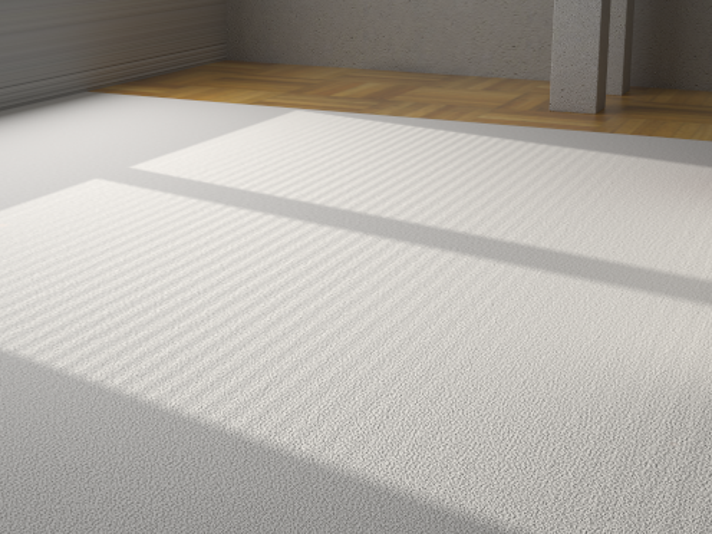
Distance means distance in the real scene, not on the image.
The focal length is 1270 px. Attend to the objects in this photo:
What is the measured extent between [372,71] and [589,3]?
5.38 feet

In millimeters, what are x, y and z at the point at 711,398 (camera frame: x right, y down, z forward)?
(628, 229, 2301)

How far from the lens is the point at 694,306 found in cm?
281

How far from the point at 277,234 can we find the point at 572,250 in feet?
2.49

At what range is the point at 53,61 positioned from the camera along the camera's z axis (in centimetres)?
548

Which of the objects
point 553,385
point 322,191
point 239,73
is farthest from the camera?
point 239,73

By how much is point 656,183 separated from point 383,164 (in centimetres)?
89

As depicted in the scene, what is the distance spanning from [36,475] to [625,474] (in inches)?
35.2

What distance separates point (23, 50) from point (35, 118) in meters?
0.42

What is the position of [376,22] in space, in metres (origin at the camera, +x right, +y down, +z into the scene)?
(0.11, -1.29, 6.60)

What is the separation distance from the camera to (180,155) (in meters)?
4.34

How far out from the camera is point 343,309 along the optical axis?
274 cm

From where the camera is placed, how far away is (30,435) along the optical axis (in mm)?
2077

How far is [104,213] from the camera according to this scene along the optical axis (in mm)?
3525

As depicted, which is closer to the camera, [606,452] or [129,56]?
[606,452]

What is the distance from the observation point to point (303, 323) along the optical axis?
265 centimetres

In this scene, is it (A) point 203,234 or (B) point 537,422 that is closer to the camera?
(B) point 537,422

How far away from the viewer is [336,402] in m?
2.24

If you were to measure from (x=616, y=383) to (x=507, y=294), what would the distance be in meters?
0.55

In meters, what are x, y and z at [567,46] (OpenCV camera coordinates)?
(0.89, -0.93, 5.31)

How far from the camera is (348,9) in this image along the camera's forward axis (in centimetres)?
664

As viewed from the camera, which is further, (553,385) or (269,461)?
(553,385)

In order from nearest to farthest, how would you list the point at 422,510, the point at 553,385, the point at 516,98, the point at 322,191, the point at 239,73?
the point at 422,510
the point at 553,385
the point at 322,191
the point at 516,98
the point at 239,73
